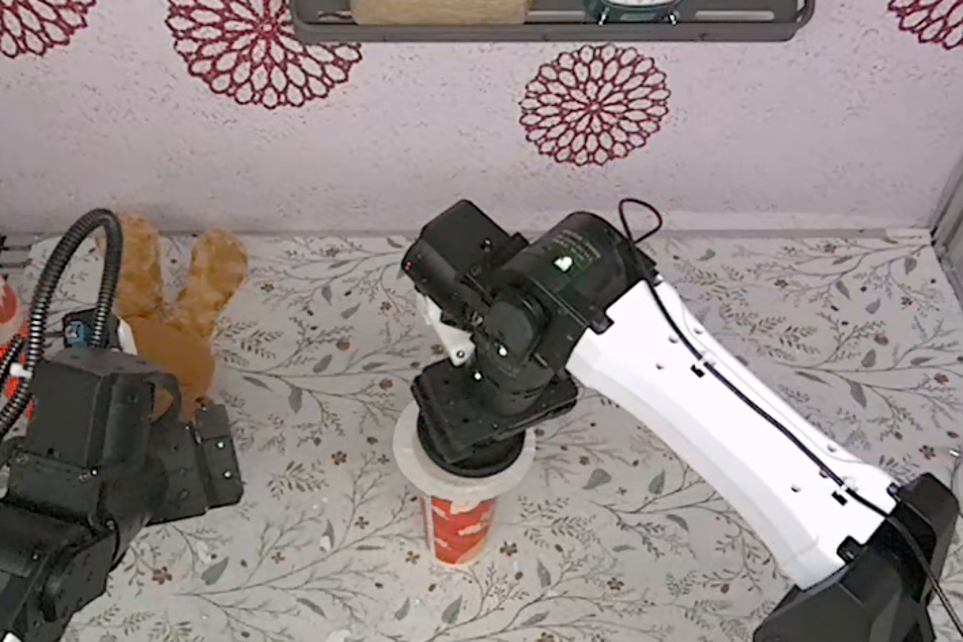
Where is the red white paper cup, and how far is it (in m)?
(460, 533), 0.899 m
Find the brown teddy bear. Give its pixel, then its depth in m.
(176, 318), 1.054 m
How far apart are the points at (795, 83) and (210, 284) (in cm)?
67.8
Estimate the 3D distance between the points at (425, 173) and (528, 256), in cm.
66.4
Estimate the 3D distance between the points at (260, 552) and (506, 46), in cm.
59.1
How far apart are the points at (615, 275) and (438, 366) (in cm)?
19.5
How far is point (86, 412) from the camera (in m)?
0.531
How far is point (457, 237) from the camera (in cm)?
65.4
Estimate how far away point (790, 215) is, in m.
1.278
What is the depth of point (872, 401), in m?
1.091
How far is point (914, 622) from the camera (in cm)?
57.0
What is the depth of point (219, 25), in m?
1.061
